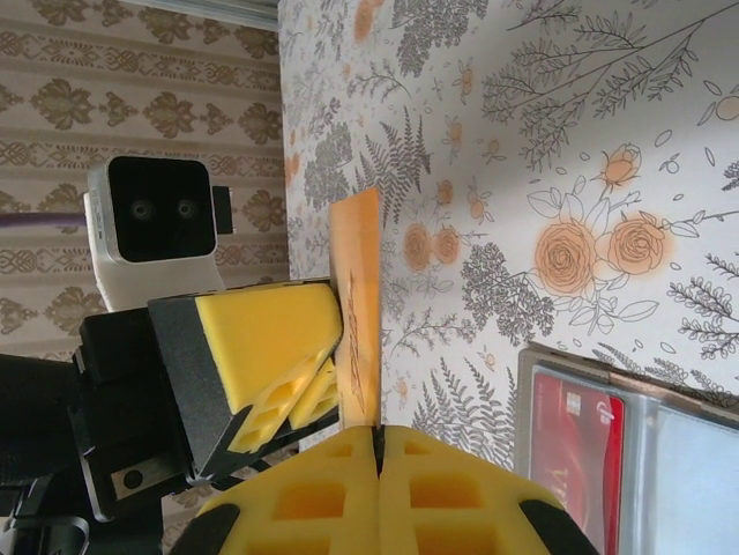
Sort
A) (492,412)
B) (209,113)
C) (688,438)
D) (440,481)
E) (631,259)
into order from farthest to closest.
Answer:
(209,113) > (492,412) > (631,259) > (688,438) > (440,481)

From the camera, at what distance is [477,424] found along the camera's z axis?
1.055ft

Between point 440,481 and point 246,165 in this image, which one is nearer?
point 440,481

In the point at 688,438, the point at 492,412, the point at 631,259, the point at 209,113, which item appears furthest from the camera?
the point at 209,113

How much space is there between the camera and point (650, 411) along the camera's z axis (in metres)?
0.202

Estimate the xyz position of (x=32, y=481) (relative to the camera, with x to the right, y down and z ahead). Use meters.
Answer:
(-0.165, 0.099, 0.217)

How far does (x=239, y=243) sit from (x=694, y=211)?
636 millimetres

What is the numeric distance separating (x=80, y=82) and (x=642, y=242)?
71.3cm

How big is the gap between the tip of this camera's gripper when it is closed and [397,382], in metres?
0.332

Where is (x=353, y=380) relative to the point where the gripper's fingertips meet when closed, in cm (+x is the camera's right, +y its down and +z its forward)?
(-0.6, -0.9, 2.2)

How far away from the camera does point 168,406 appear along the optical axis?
0.514ft

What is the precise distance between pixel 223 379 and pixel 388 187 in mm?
317

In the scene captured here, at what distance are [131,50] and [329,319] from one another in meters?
0.704

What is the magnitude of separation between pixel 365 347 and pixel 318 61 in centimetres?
52.4

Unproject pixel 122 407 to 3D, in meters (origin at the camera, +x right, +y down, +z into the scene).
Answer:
(-0.085, 0.044, 0.152)

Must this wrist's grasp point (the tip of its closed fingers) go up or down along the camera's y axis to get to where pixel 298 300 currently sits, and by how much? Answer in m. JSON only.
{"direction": "up", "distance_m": 0.029}

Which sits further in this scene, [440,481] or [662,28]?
[662,28]

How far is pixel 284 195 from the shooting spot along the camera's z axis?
754 mm

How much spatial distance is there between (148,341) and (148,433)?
3.1 cm

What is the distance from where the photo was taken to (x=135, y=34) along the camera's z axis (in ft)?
2.114

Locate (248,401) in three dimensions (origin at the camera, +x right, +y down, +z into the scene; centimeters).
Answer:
(-3.3, 3.3, 12.1)

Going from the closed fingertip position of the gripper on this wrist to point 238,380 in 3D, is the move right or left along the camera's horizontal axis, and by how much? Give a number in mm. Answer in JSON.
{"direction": "left", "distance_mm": 37}

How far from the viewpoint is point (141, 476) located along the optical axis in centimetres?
15.2

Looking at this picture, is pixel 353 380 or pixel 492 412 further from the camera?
pixel 492 412

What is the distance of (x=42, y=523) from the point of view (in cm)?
21.8

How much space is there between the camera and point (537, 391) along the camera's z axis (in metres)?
0.258

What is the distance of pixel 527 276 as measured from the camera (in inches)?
10.74
